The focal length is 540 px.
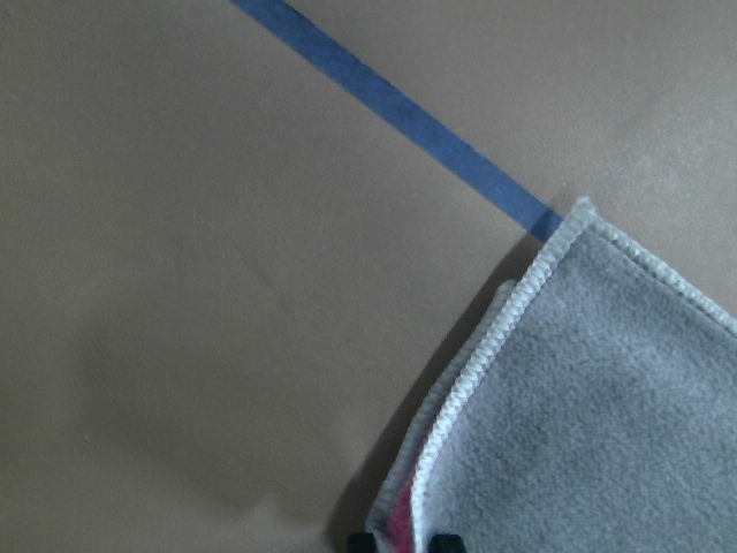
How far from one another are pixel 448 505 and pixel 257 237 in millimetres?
99

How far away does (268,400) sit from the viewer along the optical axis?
0.522 feet

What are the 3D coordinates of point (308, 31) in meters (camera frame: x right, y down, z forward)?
(-0.019, -0.076, 0.163)

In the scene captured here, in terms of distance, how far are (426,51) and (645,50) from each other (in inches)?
2.95

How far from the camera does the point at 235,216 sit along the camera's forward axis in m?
0.159

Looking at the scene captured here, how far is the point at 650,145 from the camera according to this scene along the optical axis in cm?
17.8

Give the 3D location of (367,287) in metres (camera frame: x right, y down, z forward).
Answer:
(0.000, 0.002, 0.164)

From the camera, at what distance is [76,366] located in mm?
152

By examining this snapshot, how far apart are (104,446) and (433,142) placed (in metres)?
0.133

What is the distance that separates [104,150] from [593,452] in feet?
0.574

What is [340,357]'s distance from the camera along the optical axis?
0.532 ft

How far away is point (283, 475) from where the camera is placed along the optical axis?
159 millimetres

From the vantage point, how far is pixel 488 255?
0.555 feet

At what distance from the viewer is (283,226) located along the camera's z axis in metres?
0.161

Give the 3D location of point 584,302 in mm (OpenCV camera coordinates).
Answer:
(69, 7, 171)

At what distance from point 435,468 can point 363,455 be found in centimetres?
2.2

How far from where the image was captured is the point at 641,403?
6.76 inches

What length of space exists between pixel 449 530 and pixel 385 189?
10.6cm
